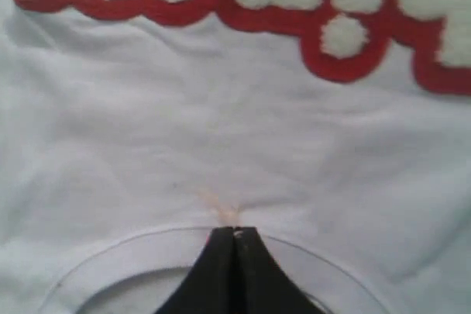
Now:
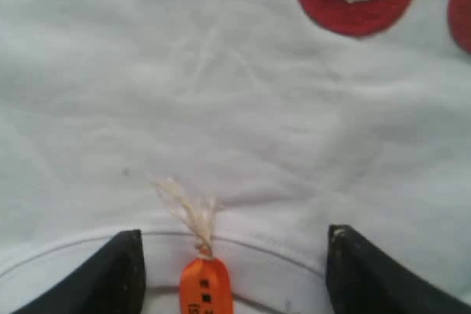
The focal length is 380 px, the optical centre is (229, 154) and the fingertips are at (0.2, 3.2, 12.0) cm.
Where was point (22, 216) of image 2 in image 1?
[99, 219]
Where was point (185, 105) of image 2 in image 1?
[218, 135]
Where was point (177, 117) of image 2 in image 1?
[211, 144]
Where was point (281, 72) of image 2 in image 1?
[289, 109]
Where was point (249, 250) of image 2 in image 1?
[265, 239]
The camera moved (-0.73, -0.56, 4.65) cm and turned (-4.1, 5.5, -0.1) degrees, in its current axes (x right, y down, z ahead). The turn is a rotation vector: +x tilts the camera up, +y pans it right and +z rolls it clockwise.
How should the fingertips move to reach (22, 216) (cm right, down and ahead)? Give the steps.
Same point in image 1: (99, 219)
Lens distortion: small
Corrected for the turn = (99, 219) rotated by (4.1, -5.5, 0.1) degrees = (58, 193)
Shift in x = 58 − 22 = 36 px
Pixels from centre = 58 − 229 = -171 px
Depth = (focal length × move right − pixels from centre × move ahead) / shift = (380 × (-0.73) − (-171) × 4.65) / 36 = (-277.4 − (-795.15)) / 36 = 517.75 / 36 = 14.4 cm
Right of the camera ≈ -7.7 cm
Down from the camera ≈ 2.3 cm
From the fingertips = (right, down, depth) − fingertips = (-7.7, 2.3, 14.4) − (0.2, 3.2, 12.0) = (-7.9, -0.9, 2.4) cm
Would closing now pinch that exact spot? no
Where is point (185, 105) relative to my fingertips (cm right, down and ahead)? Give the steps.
Same point in image 1: (218, 135)
Lens distortion: small
Corrected for the turn = (218, 135) rotated by (4.1, -5.5, 0.1) degrees = (181, 107)
Shift in x = 181 − 185 = -4 px, too small to triangulate
Estimated depth ≈ 13.6 cm
Right of the camera = (x − centre x) × depth / focal length = (185 − 229) × 13.6 / 380 = -1.6 cm
Down from the camera = (y − centre y) × depth / focal length = (105 − 154) × 13.6 / 380 = -1.8 cm
From the fingertips = (right, down, depth) − fingertips = (-1.6, -1.8, 13.6) − (0.2, 3.2, 12.0) = (-1.8, -5.0, 1.6) cm
Would closing now pinch that exact spot? no
